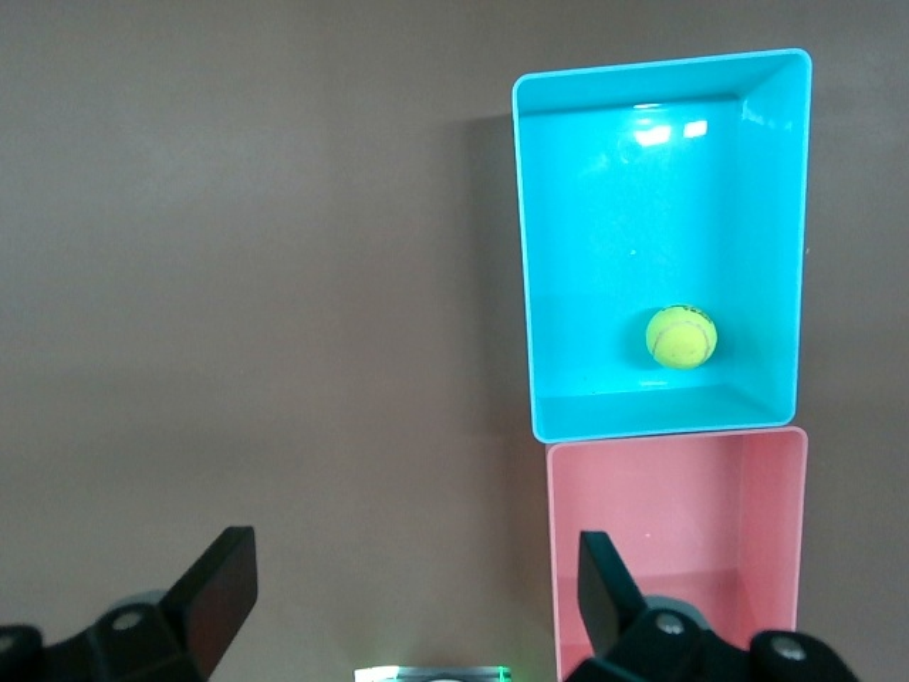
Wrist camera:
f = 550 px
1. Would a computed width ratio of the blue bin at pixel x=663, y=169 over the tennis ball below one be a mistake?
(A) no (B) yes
B
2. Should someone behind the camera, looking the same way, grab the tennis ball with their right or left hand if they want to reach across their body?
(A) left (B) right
A
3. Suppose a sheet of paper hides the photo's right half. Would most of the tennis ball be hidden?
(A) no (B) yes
B
